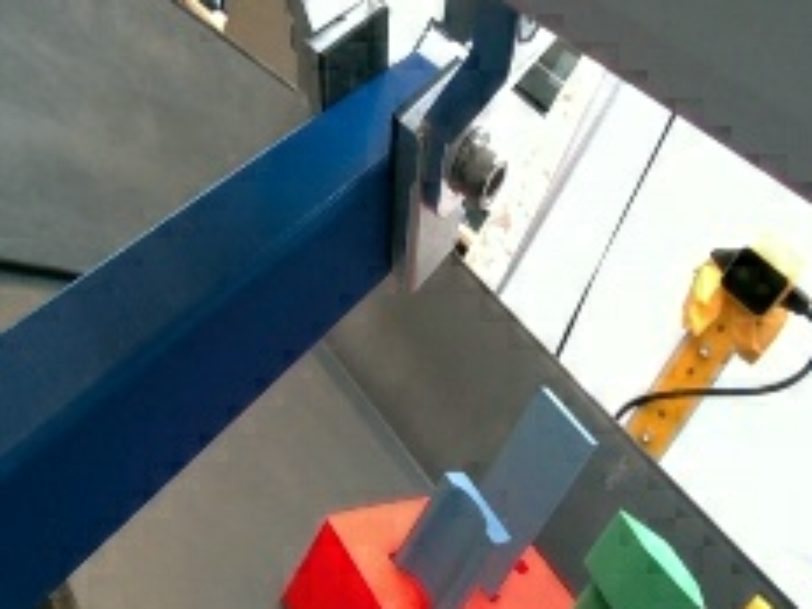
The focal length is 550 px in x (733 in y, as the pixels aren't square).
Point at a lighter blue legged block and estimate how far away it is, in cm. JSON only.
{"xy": [453, 547], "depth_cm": 29.8}
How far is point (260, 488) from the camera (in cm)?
36.8
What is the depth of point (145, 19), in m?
0.464
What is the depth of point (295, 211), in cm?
11.6
